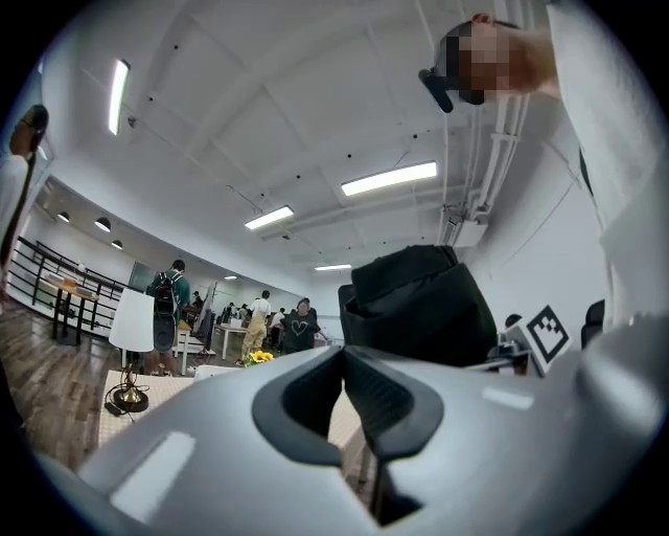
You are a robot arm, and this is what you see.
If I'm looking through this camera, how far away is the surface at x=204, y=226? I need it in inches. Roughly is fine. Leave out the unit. 112
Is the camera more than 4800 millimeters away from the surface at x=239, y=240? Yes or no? no
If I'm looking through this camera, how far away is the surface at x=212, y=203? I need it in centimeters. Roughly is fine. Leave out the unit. 298
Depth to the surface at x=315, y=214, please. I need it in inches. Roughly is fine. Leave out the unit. 139
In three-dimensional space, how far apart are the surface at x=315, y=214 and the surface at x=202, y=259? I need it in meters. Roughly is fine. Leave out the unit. 2.72
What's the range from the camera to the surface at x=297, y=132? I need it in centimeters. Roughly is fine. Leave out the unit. 185
